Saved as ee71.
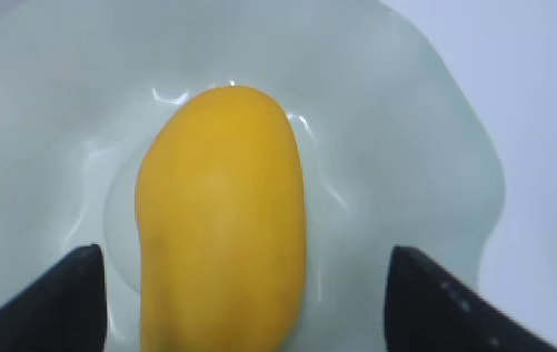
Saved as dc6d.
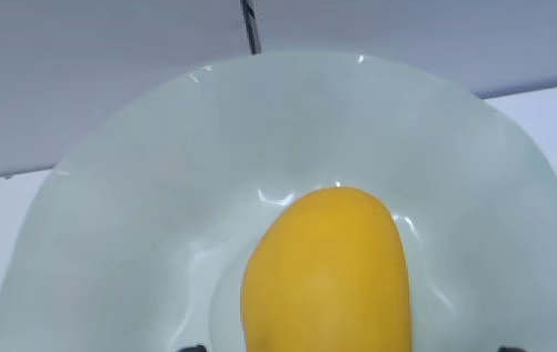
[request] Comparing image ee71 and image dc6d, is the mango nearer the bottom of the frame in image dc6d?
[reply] yes
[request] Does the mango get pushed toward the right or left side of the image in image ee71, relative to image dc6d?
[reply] left
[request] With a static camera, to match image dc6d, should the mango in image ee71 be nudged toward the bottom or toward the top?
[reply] toward the bottom
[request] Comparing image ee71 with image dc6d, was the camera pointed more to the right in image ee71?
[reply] yes
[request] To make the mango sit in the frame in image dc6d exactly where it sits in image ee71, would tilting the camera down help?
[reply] yes
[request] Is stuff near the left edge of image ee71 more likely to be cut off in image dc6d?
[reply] no
